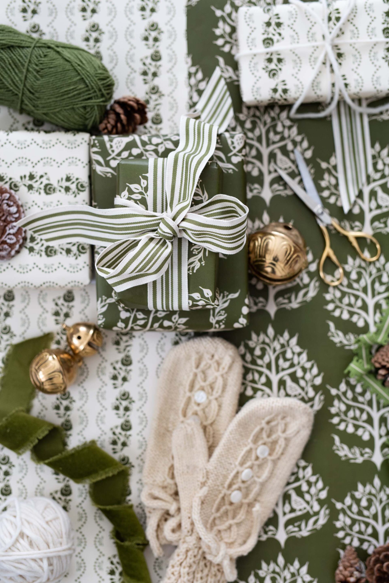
What's the minimum gripper opening that fits around the green wrapped gift box near (227, 265)? Report lengths in inches. Format: JSON
Answer: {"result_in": 5.7}
If you measured from the camera, would the striped green and white ribbon near (164, 214) or the cream knit mitten near (178, 401) be closer? Format: JSON
Answer: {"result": "striped green and white ribbon"}
camera to the gold-handled scissors distance pls
Report lengths in inches. Format: JSON
Answer: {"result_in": 26.0}
how big is the gold-handled scissors lengthwise
Report lengths in inches. Format: JSON
Answer: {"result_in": 5.0}
